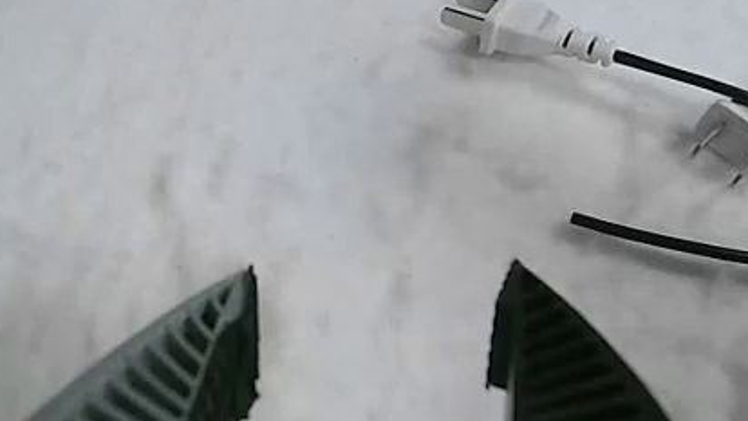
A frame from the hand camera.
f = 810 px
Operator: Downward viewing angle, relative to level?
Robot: 61 deg
